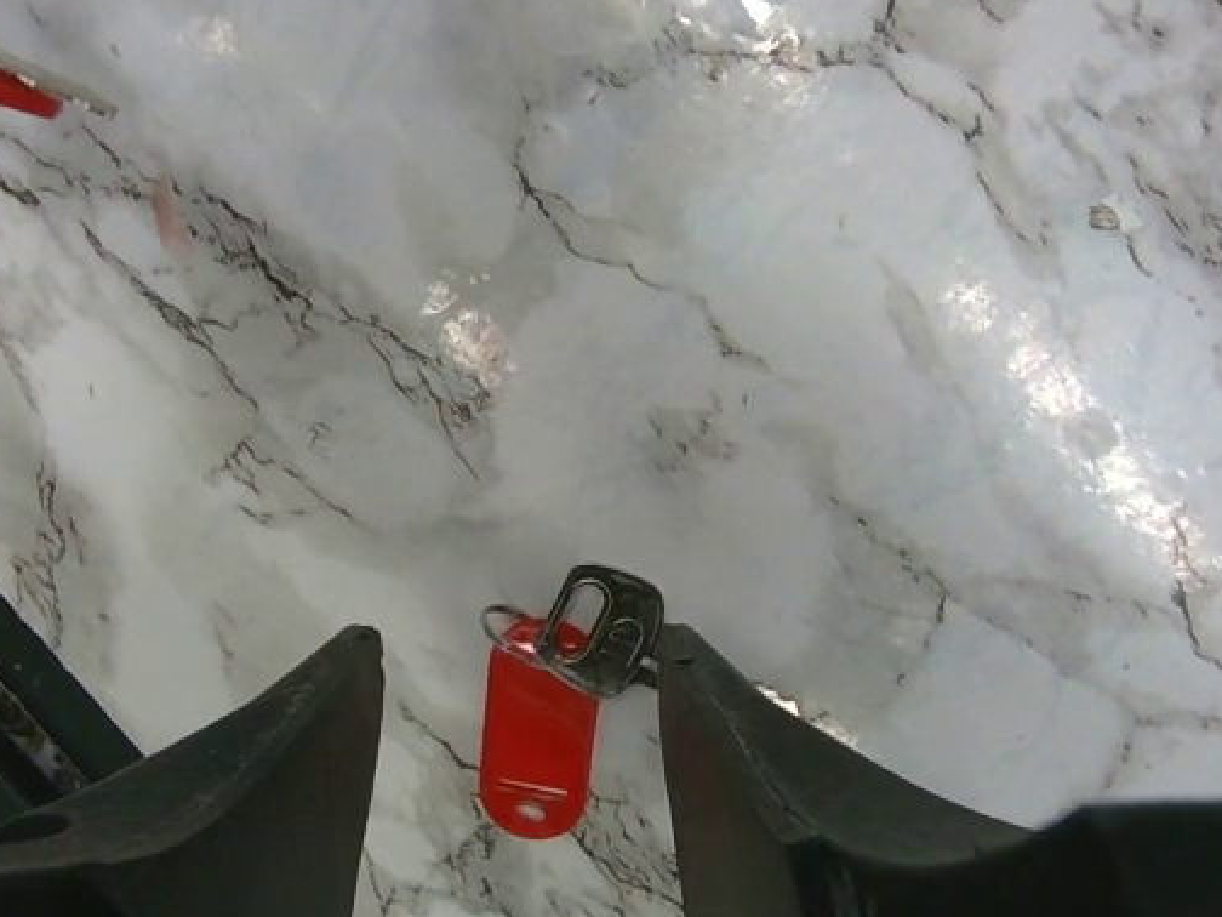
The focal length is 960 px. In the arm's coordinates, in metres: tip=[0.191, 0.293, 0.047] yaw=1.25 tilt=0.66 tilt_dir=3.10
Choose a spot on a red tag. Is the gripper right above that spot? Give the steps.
Red tag: at (539, 721)
Spot straight below the gripper: (560, 581)
Gap right in the image ≈ -0.004 m
Gap up in the image ≈ -0.029 m
Image right, in the arm's axes = (cos(yaw), sin(yaw)) = (cos(1.25), sin(1.25)) = (0.315, 0.949)
Image up, in the arm's axes = (-sin(yaw), cos(yaw)) = (-0.949, 0.315)
Move = gap right × image right + gap up × image up = -0.004 × (0.315, 0.949) + (-0.029) × (-0.949, 0.315) = (0.026, -0.013) m
New position = tip + move = (0.191, 0.293) + (0.026, -0.013) = (0.217, 0.280) m
Length of the move = √(0.026² + (-0.013)²) = 0.029 m
Lined up (within 0.02 m)? 0.029 ≥ 0.02, so no
